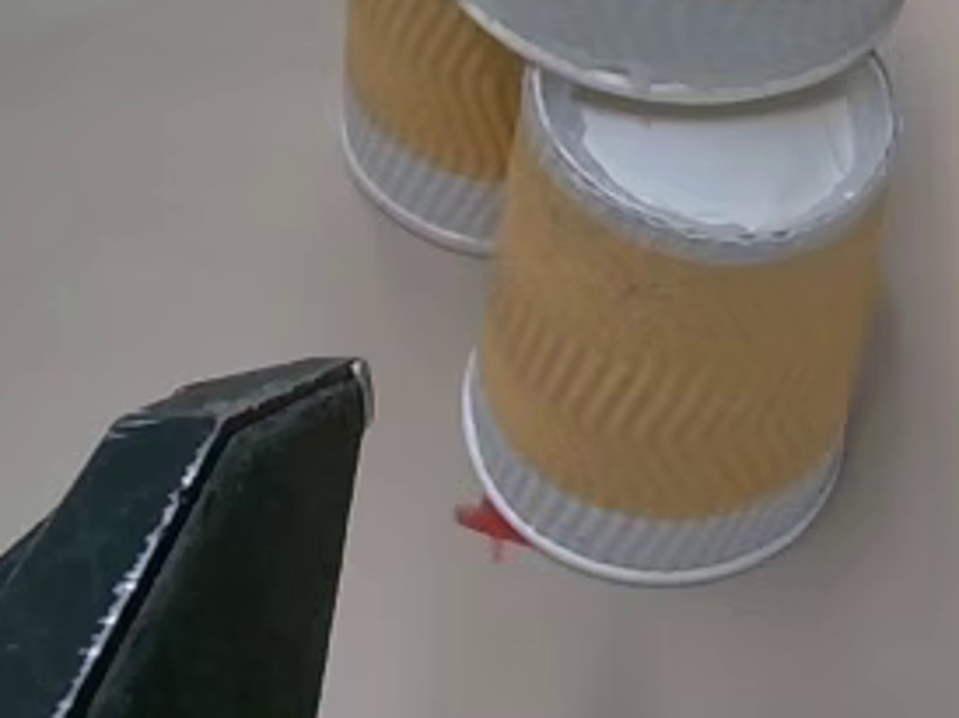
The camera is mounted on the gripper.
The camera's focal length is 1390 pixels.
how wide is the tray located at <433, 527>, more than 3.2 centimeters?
Not visible.

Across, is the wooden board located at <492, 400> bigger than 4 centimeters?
Wooden board not found.

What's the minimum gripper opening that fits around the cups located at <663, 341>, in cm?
5.7

